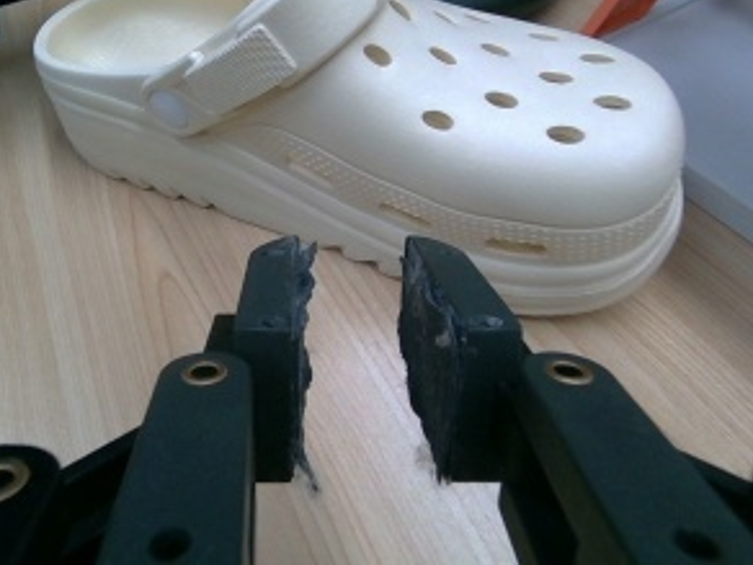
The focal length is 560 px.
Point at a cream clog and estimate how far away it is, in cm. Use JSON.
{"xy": [357, 112], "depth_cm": 17.2}
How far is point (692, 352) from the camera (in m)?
0.183
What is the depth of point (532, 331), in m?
0.193
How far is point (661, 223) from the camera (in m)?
0.173
